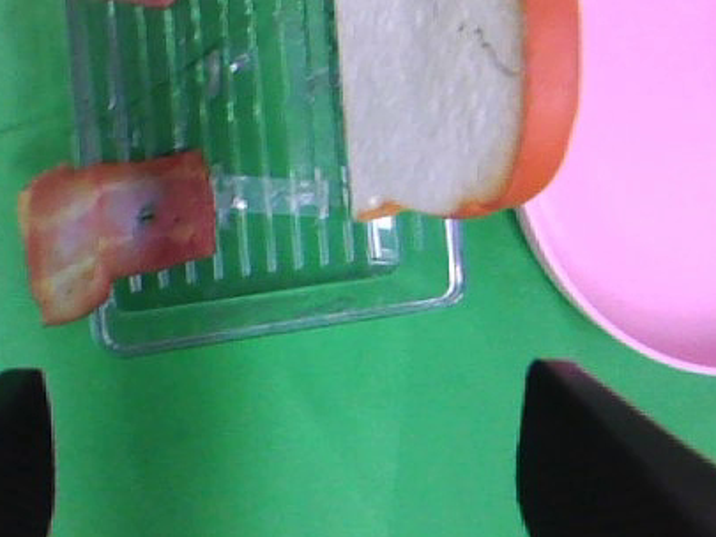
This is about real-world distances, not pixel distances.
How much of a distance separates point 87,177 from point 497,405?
8.29 inches

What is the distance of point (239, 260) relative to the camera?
34.7 centimetres

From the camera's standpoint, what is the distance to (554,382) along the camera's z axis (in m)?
0.113

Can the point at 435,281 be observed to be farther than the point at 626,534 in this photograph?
Yes

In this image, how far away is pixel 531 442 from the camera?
121 millimetres

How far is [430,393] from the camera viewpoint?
380mm

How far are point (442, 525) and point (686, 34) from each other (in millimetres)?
238

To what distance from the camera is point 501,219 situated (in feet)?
1.260

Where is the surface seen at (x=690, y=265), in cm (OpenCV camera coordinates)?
(14.8, -0.2, 41.0)

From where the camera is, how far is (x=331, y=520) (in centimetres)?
37.1

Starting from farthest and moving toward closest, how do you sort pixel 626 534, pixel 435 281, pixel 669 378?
pixel 669 378, pixel 435 281, pixel 626 534

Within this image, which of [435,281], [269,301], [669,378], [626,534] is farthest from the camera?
[669,378]

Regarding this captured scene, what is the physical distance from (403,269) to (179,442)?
4.54 inches

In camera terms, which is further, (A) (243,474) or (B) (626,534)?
(A) (243,474)

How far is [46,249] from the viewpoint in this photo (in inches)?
9.54

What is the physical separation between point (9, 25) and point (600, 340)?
281 mm

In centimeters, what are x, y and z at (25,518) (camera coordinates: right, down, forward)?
(-4.1, 3.1, 10.7)

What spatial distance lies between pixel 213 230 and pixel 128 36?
0.082 m

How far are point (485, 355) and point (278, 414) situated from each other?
0.094 m

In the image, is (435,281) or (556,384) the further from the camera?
(435,281)

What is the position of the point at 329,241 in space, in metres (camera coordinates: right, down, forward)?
(-0.012, -0.011, 0.359)

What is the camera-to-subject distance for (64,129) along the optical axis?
32.2 centimetres

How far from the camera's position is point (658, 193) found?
0.397m
